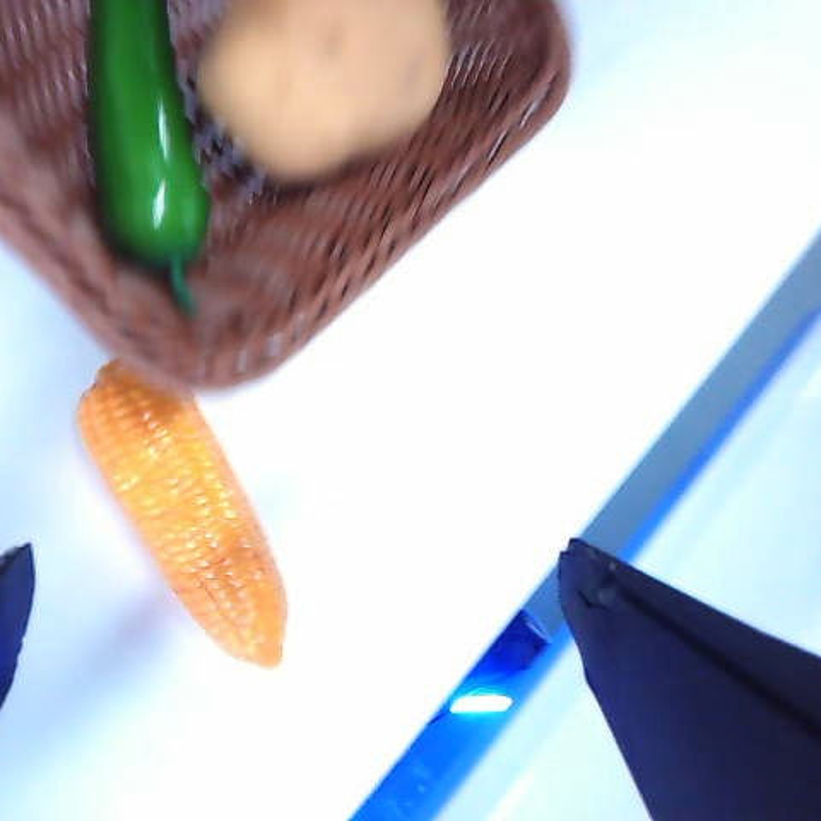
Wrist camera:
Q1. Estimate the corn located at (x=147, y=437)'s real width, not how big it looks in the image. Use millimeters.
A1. Around 39 millimeters.

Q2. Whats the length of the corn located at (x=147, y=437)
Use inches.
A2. Around 5.0 inches.

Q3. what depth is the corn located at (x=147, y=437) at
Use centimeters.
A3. Around 27.4 centimeters.

